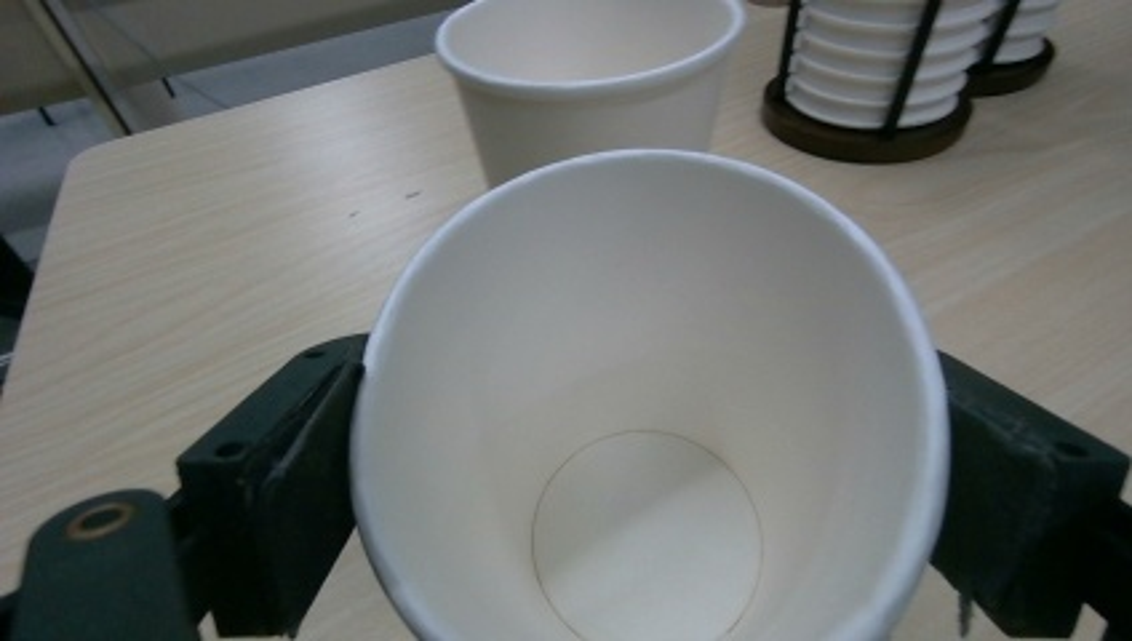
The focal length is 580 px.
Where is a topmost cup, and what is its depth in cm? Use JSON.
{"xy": [540, 49], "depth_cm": 20.1}
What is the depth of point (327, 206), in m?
0.304
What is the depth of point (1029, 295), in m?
0.221
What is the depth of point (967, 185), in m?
0.274
